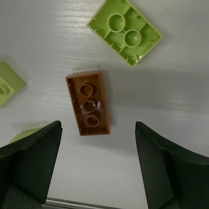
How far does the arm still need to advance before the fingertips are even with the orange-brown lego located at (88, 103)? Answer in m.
About 0.027 m along the axis.
